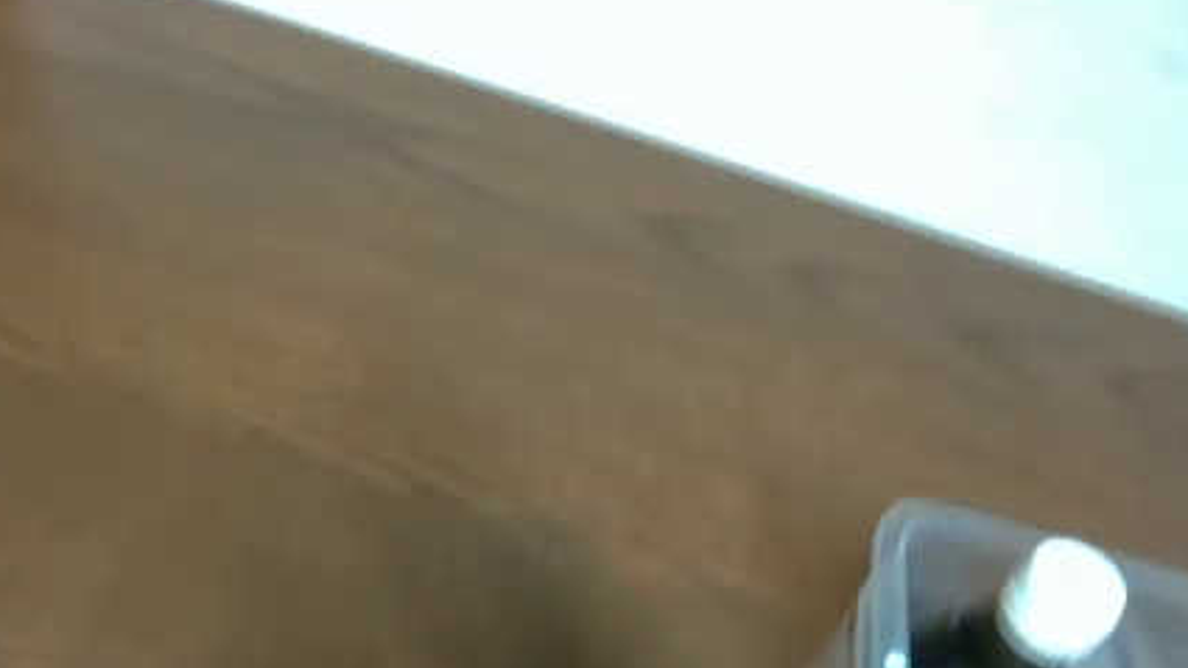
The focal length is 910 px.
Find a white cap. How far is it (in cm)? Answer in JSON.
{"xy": [1063, 599], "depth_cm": 27.1}
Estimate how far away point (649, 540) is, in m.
0.40
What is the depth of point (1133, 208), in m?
0.57
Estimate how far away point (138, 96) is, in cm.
54.1
